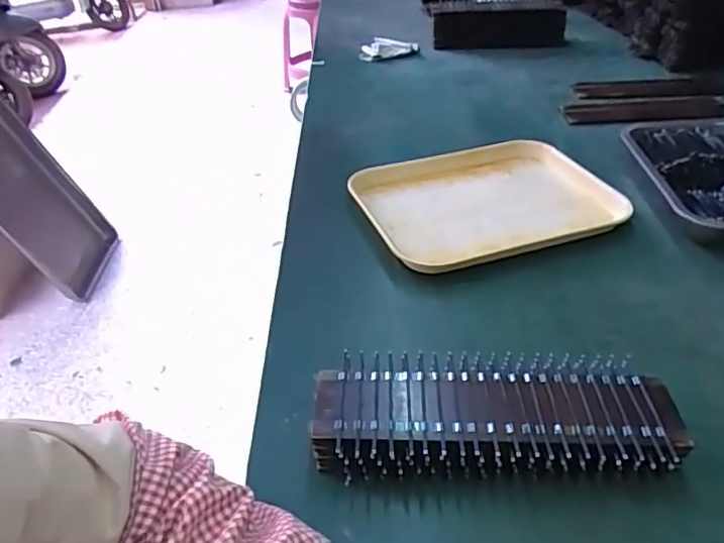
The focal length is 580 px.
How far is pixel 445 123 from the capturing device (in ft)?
3.016

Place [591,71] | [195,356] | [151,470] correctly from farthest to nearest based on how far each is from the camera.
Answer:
[195,356] > [591,71] > [151,470]

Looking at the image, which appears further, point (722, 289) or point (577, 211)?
point (577, 211)

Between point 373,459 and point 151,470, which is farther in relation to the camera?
point 373,459

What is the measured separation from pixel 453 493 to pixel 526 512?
52mm

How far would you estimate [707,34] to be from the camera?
102.4cm

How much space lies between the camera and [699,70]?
1.045 metres

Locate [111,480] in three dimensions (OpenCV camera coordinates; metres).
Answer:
(-0.141, 0.118, 0.324)

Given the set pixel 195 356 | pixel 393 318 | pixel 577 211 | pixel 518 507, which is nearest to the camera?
pixel 518 507

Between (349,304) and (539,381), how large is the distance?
22.2 cm

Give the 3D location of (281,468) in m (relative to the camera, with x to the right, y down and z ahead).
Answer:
(-0.062, 0.153, 0.445)

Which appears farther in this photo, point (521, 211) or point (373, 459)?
point (521, 211)

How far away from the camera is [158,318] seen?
67.74 inches

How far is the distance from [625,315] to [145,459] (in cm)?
44.9

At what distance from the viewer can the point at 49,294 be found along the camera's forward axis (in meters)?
1.670

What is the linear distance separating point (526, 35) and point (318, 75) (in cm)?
44.5

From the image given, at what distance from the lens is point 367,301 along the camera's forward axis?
0.604 meters

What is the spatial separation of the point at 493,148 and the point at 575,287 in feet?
0.959

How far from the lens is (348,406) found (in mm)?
434

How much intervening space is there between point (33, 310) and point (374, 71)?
1.214m

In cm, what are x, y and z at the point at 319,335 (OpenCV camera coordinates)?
(-4.3, 6.5, 58.0)

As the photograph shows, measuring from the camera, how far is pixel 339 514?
1.361ft

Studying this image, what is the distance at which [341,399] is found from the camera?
0.442 m
